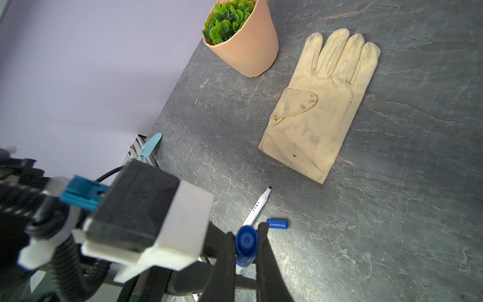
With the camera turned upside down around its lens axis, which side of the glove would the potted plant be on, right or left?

right

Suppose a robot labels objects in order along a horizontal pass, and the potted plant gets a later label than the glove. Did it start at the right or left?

right

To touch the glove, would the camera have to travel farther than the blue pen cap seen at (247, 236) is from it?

yes

